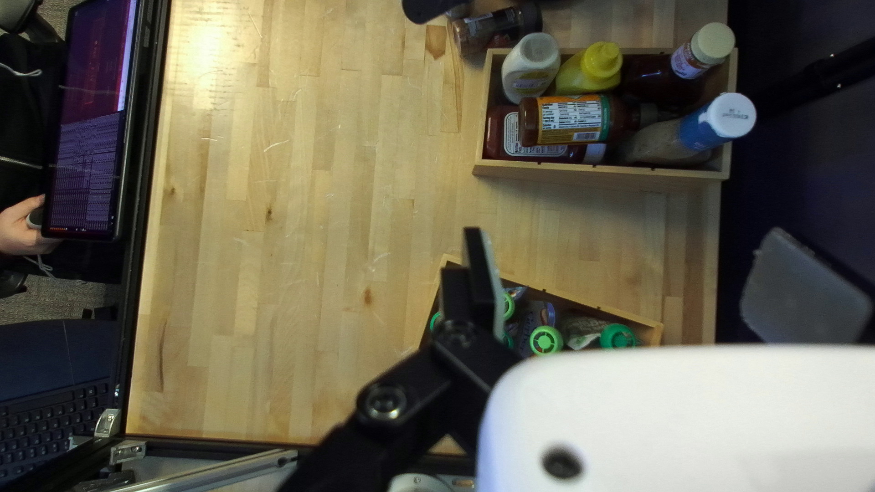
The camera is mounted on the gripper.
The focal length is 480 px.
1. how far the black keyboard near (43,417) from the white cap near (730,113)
107 cm
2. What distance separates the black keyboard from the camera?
80 cm
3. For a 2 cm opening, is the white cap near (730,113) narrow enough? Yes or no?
no
